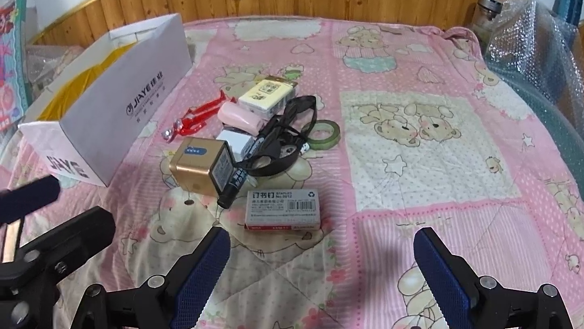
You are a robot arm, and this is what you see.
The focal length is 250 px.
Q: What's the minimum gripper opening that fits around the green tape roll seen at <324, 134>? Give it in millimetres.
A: ~37 mm
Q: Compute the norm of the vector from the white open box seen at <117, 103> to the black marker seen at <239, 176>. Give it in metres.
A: ~0.214 m
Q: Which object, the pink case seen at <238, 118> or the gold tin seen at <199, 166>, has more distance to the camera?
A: the pink case
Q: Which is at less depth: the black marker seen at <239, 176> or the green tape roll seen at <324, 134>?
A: the black marker
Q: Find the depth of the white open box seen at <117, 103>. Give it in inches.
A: ~9.9 in
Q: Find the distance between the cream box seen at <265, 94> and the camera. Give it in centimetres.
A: ~33.8 cm
